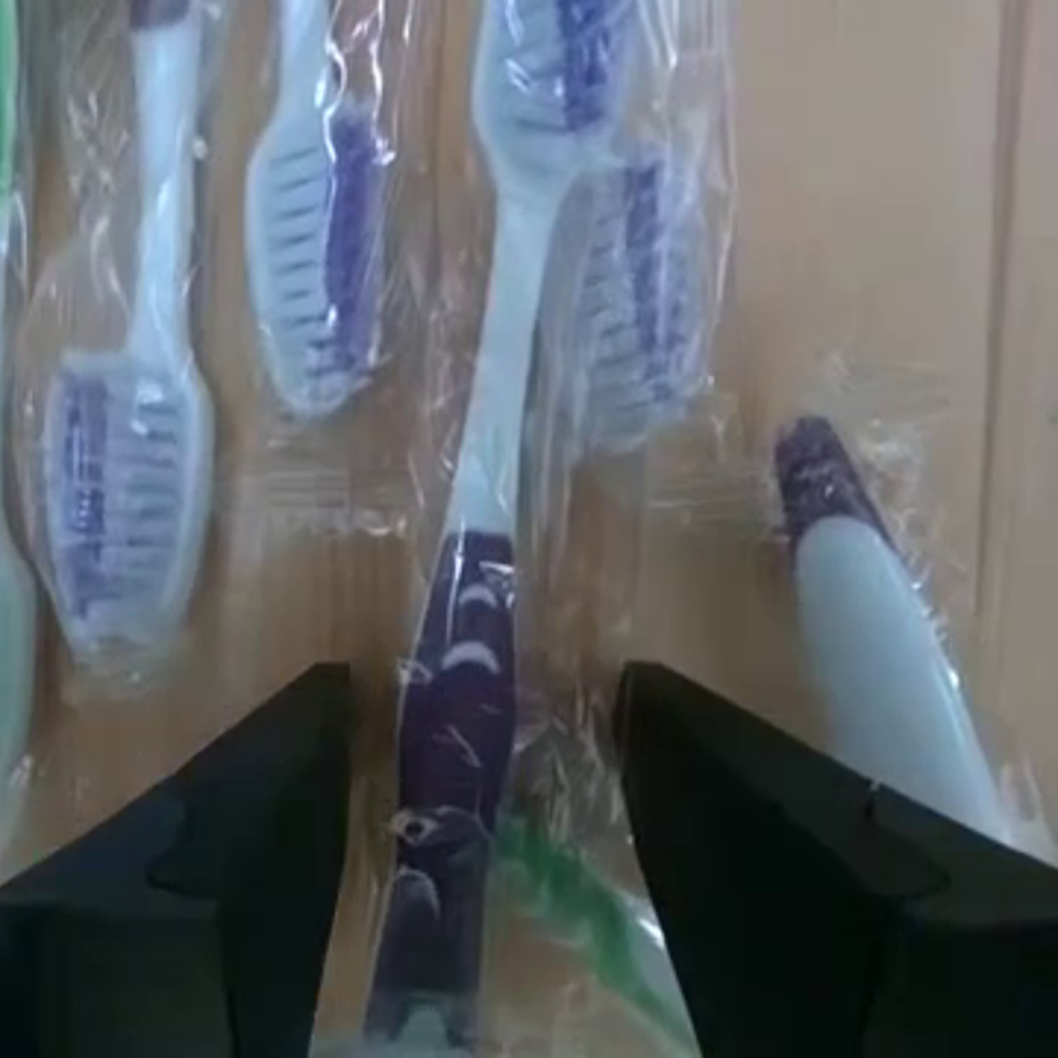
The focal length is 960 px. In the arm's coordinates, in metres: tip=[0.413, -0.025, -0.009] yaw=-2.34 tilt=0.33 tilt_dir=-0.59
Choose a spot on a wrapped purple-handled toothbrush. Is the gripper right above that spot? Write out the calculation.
Wrapped purple-handled toothbrush: pixel (454, 662)
Spot straight below the gripper: (502, 704)
Error right in the image ≈ -0.005 m
Error up in the image ≈ 0.008 m
Image right, in the arm's axes = (cos(yaw), sin(yaw)) = (cos(-2.34), sin(-2.34)) = (-0.696, -0.718)
Image up, in the arm's axes = (-sin(yaw), cos(yaw)) = (0.718, -0.696)
Move = error right · image right + error up · image up = -0.005 · (-0.696, -0.718) + 0.008 · (0.718, -0.696) = (0.009, -0.002) m
New position = tip + move = (0.413, -0.025) + (0.009, -0.002) = (0.422, -0.027) m
Distance to move = √(0.009² + (-0.002)²) = 0.009 m
Lined up (within 0.02 m)? 0.009 < 0.02, so yes
